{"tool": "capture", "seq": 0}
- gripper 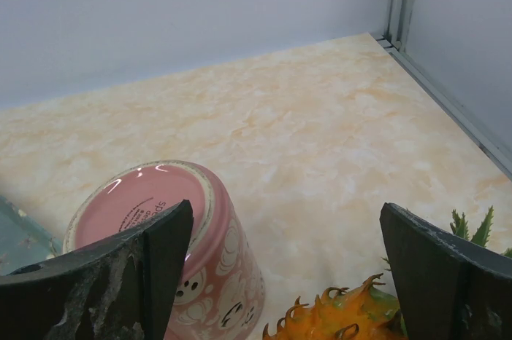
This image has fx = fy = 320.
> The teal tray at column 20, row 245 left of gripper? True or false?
true
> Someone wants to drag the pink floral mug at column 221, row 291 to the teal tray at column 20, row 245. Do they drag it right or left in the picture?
left
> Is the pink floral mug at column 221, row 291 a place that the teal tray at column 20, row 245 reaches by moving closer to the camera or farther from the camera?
closer
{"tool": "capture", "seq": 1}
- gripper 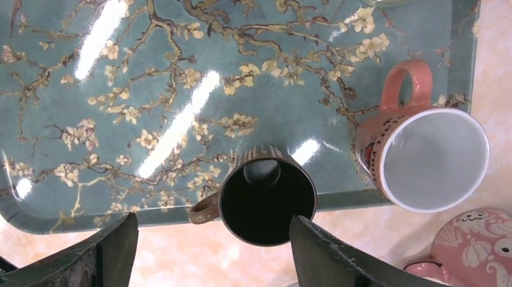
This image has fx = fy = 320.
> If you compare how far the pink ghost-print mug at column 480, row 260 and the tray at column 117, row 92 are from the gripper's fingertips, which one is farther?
pink ghost-print mug
